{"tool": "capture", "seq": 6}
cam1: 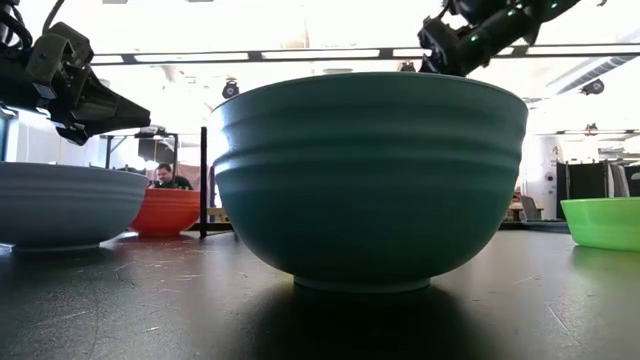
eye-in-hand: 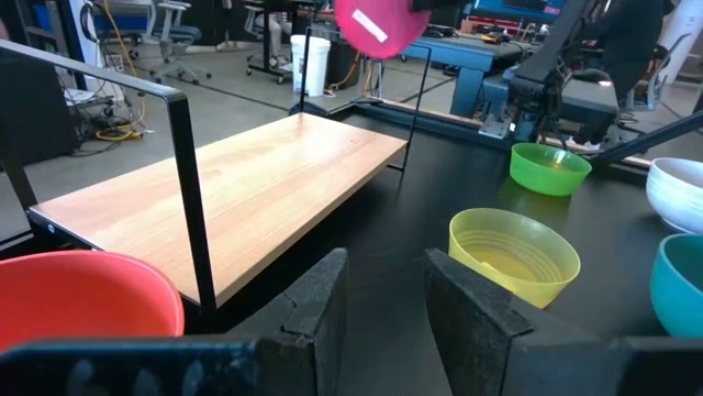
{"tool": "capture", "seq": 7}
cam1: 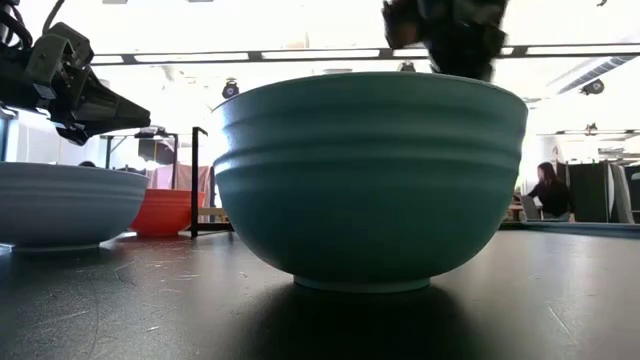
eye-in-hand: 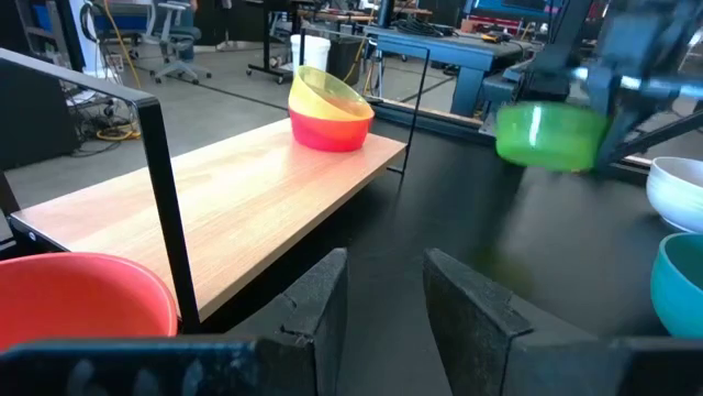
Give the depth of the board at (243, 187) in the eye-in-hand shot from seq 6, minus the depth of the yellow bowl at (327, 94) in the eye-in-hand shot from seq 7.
-0.103 metres
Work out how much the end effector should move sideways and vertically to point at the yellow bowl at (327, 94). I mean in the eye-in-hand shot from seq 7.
left 0.047 metres, up 0.027 metres
